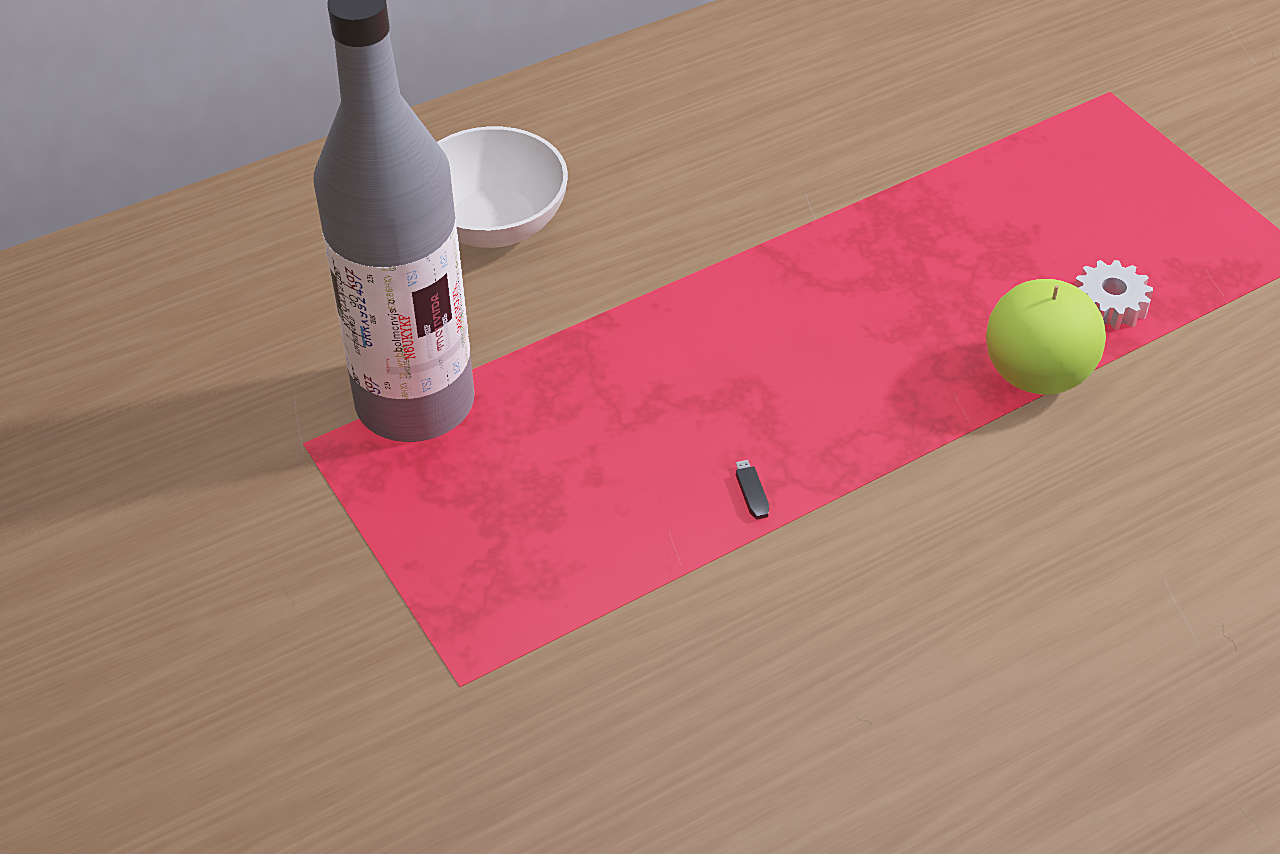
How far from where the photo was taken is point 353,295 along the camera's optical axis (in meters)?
1.060

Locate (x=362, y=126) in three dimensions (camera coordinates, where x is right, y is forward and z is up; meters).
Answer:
(-0.148, 0.986, 0.160)

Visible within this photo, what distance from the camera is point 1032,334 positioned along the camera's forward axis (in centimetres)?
112.5

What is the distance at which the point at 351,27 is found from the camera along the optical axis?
0.940 m

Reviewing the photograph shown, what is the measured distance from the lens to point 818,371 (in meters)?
1.185

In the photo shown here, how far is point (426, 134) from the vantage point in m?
1.016

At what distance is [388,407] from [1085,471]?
1.399 feet

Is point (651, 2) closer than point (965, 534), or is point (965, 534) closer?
point (965, 534)

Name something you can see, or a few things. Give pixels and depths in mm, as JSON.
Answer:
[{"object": "gear", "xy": [1116, 292], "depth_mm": 1226}, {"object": "plug", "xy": [752, 490], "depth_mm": 1113}]

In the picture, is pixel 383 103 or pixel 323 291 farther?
pixel 323 291

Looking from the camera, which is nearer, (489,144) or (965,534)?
(965,534)

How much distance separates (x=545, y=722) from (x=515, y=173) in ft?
1.446

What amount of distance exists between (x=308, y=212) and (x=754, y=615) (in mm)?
453

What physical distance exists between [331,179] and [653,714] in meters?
0.341

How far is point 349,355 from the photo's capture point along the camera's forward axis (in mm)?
1113

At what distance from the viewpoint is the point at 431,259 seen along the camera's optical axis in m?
1.045

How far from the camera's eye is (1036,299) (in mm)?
1133

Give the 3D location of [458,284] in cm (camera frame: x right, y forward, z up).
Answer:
(-10.6, 108.6, 8.4)
